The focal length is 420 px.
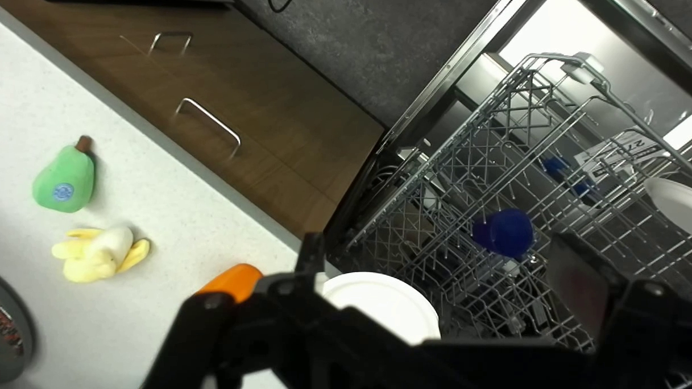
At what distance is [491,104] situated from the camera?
63.2 cm

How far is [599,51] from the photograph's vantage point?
93.8 cm

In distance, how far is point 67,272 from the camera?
574mm

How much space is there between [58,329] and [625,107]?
929 millimetres

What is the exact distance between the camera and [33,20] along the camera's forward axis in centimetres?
58.6

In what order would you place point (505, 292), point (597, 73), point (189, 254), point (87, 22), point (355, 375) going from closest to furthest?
point (355, 375) < point (597, 73) < point (189, 254) < point (87, 22) < point (505, 292)

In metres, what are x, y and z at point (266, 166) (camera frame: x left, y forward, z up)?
(0.126, 0.666, 0.044)

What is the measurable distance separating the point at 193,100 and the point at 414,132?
61.2 cm

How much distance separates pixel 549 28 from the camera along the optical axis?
3.109 ft

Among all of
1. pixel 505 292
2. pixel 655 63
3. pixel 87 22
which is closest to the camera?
pixel 87 22

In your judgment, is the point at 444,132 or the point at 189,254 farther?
the point at 444,132

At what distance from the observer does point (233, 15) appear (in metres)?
1.165

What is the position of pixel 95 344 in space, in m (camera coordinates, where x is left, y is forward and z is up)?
(0.419, 0.704, -0.252)

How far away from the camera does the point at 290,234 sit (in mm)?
553

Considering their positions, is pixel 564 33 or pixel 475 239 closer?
pixel 475 239

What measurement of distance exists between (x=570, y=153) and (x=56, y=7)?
101.5cm

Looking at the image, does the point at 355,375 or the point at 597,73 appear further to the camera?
the point at 597,73

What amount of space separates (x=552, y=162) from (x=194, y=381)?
1016 millimetres

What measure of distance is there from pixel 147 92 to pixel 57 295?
361mm

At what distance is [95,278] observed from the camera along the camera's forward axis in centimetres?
56.9

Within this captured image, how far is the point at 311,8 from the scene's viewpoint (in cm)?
123.1

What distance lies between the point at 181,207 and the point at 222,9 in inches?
31.61

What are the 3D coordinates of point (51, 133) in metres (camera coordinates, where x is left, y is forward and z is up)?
(0.382, 0.548, 0.079)
